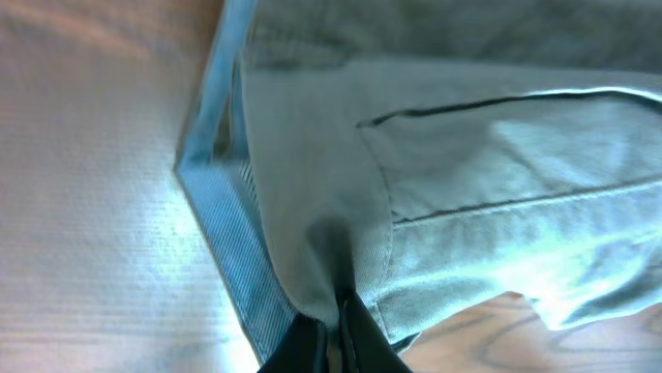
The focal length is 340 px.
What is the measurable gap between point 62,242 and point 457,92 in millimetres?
258

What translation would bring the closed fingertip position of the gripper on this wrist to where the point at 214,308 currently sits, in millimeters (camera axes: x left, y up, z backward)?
(82, -51, -138)

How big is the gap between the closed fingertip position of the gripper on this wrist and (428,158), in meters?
0.14

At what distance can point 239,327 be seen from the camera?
0.801 feet

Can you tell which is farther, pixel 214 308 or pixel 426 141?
pixel 214 308

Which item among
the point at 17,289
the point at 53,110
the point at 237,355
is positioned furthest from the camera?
the point at 237,355

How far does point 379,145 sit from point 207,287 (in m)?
0.15

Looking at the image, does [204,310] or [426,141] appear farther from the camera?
[204,310]

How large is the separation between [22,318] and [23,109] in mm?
126

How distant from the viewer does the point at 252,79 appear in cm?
18.5

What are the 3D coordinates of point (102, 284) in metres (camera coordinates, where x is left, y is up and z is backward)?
(0.144, -0.061, -0.207)

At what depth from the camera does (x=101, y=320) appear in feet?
0.70

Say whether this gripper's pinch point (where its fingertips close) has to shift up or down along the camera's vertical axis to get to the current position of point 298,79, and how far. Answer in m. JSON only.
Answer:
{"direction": "up", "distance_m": 0.095}

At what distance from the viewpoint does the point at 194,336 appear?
237 millimetres

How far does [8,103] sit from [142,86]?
6.2 cm

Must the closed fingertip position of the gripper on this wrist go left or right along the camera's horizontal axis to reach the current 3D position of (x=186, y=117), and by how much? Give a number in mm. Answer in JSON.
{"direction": "left", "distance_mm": 83}

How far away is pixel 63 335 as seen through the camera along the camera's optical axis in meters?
0.21

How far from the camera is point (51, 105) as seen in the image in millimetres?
172

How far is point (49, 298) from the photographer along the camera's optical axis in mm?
201

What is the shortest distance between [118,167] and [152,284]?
79 millimetres

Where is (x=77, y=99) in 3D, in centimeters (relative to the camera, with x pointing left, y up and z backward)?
(13.5, 4.6, -17.4)

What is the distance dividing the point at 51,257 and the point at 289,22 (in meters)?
0.19

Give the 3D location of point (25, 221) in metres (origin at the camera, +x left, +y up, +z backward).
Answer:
(0.172, -0.019, -0.185)

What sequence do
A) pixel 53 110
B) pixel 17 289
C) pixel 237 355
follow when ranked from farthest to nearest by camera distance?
pixel 237 355 → pixel 17 289 → pixel 53 110

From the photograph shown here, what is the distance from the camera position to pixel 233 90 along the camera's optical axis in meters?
0.18

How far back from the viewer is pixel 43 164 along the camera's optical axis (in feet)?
0.59

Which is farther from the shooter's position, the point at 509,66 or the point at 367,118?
the point at 509,66
